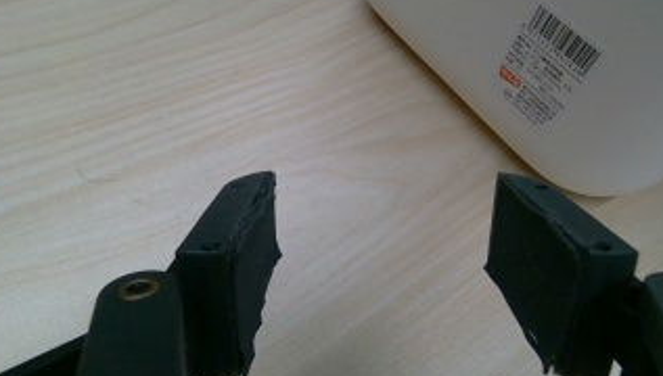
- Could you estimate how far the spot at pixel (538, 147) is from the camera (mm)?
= 162
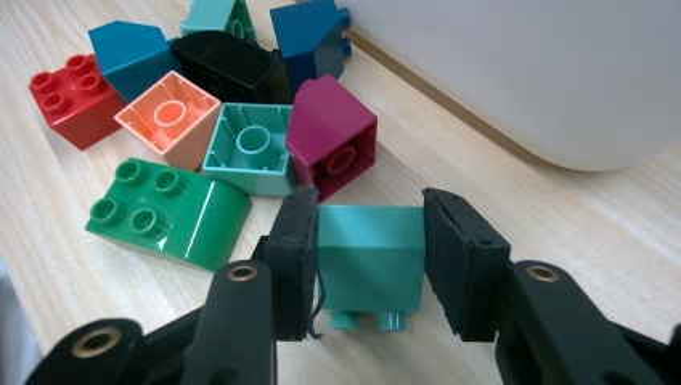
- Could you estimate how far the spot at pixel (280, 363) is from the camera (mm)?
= 117
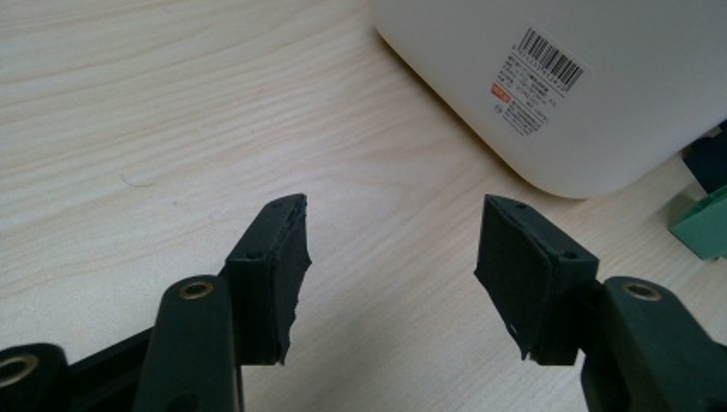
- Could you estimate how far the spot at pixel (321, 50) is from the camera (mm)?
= 206
